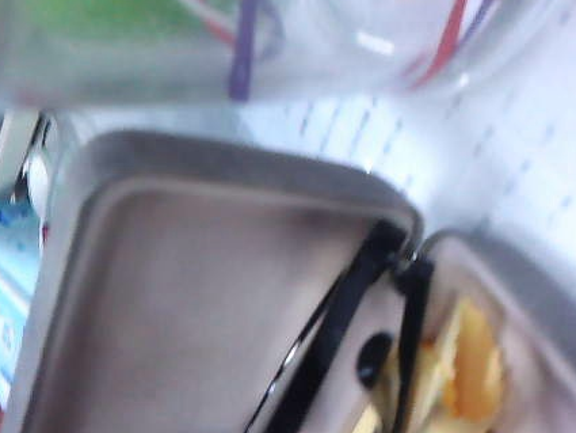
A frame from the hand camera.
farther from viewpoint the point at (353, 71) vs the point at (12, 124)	the point at (12, 124)
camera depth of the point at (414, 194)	5.5 in
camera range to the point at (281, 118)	7.1 in
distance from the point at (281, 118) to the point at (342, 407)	3.3 in
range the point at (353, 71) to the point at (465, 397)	2.7 in
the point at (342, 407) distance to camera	5.5 in
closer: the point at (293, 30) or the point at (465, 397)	the point at (293, 30)
